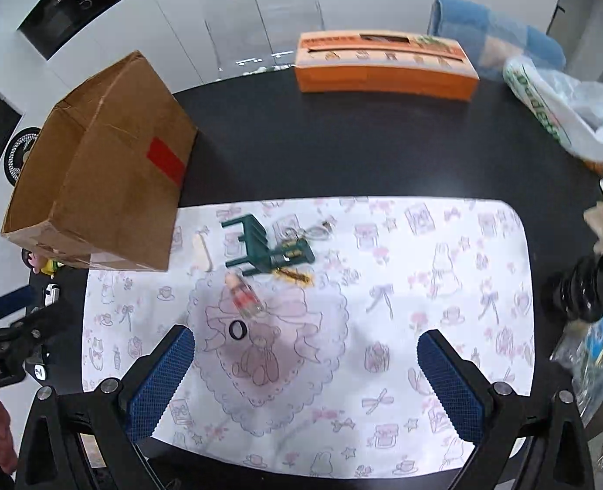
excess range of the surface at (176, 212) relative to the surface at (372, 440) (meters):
0.148
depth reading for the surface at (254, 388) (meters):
0.318
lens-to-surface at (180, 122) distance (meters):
0.408
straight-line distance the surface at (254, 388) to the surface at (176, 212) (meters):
0.305
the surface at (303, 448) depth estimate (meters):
0.282
